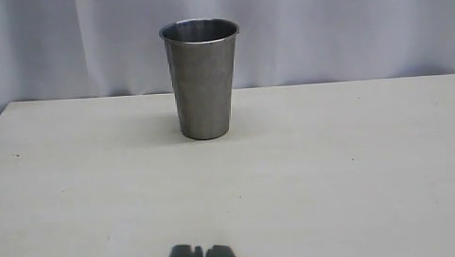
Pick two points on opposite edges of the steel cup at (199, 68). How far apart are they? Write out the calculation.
True size ≈ 14.5 cm
Opposite edges: (199, 19), (199, 139)
Size in pixels = 139 − 19 = 120 px
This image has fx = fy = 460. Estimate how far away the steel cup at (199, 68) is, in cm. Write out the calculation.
Distance from the camera = focal length × true size / size in pixels = 460 × 14.5 / 120 = 55.6 cm
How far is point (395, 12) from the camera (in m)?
0.654
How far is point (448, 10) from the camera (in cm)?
65.8
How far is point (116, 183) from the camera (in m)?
0.494
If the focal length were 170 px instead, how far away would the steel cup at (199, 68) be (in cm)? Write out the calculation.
Distance from the camera = focal length × true size / size in pixels = 170 × 14.5 / 120 = 20.5 cm
